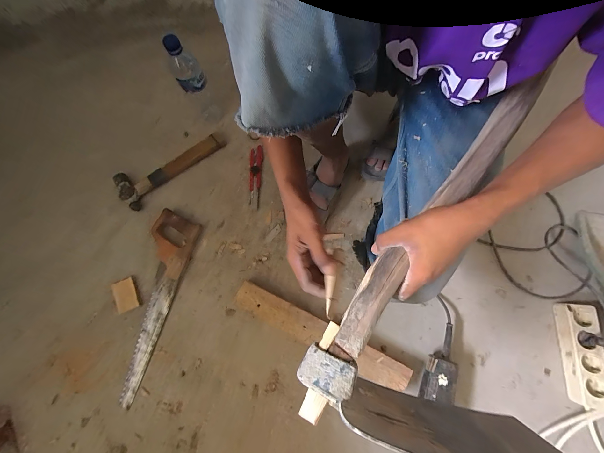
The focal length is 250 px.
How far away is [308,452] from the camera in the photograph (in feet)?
1.748

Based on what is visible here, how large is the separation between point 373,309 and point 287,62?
0.264m

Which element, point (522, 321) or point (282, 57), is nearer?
point (282, 57)

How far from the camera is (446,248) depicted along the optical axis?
280mm

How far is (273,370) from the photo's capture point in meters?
0.575

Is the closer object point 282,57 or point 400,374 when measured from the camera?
point 282,57

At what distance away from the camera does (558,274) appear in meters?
0.700

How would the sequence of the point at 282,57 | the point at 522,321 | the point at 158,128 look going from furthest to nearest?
1. the point at 158,128
2. the point at 522,321
3. the point at 282,57

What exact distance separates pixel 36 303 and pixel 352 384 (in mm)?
800

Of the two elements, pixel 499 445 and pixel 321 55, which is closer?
pixel 321 55

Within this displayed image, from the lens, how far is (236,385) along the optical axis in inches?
22.38

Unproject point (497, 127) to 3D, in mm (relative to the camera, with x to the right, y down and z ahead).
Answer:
(257, -130, 335)

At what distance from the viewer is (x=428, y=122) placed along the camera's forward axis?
0.357 m

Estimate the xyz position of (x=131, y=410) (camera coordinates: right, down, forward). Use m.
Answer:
(-0.376, 0.406, 0.562)

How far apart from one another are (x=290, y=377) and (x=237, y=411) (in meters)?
0.133

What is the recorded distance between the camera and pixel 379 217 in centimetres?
41.7

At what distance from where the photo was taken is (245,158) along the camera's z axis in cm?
69.8

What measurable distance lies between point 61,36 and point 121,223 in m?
0.646

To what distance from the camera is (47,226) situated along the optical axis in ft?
2.844

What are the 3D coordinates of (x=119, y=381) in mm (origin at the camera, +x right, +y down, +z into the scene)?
(-418, 354, 584)

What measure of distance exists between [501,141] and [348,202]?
36.5cm

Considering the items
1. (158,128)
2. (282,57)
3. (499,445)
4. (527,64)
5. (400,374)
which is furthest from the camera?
(158,128)

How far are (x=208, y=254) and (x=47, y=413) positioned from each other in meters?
0.467
